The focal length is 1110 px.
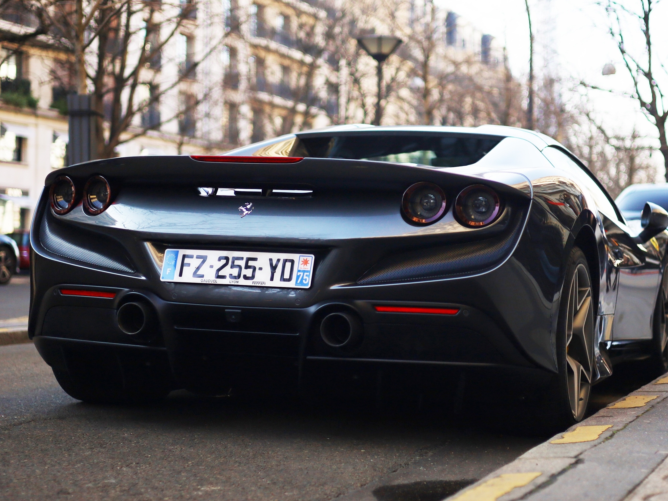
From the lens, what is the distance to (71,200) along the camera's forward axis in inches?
173

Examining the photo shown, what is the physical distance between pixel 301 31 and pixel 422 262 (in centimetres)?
3767

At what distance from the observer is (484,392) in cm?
402

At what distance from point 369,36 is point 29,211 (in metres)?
26.8

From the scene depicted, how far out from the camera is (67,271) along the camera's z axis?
429cm

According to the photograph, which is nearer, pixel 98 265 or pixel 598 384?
pixel 98 265

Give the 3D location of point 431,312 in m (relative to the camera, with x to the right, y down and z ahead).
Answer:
(0.34, 0.22, 3.83)

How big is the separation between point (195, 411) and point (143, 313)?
897 mm

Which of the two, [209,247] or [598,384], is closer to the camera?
[209,247]

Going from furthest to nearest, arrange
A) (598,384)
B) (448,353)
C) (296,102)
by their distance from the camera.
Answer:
(296,102) → (598,384) → (448,353)

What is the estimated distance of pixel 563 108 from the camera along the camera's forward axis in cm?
3673

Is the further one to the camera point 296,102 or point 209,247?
point 296,102

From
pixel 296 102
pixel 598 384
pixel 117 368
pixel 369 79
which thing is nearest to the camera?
pixel 117 368

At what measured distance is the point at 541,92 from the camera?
40.2 m

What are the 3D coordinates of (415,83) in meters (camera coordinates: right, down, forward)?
(3.27, -6.75, 44.42)

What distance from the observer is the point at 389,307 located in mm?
3843

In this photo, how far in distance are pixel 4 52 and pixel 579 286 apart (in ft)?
134

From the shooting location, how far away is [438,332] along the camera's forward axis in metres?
3.84

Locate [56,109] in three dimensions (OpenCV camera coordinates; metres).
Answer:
(-10.86, -5.53, 43.75)

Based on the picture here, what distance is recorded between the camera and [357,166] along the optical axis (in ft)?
13.0

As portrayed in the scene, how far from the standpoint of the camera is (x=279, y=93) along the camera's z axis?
189 feet

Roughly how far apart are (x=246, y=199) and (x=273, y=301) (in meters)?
0.42

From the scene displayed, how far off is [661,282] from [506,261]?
304 cm
